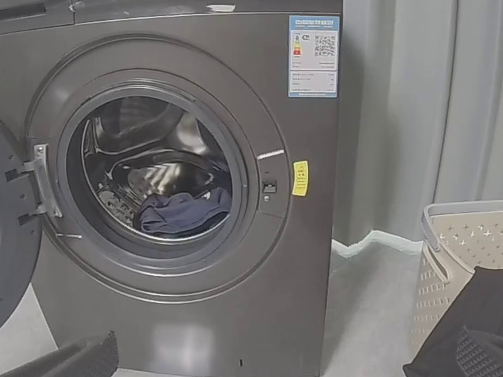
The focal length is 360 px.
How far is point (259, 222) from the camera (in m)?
0.566
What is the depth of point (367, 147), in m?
1.086
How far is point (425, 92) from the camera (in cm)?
104.9
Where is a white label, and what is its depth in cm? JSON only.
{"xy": [314, 37], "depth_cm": 46.7}
